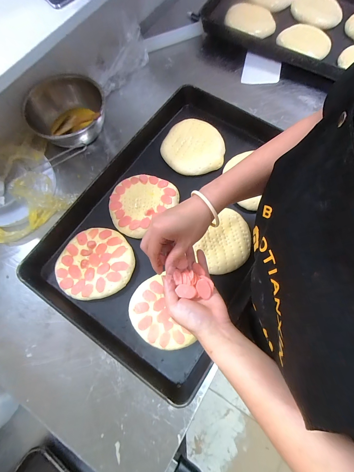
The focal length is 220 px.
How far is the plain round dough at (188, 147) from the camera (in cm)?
54.3
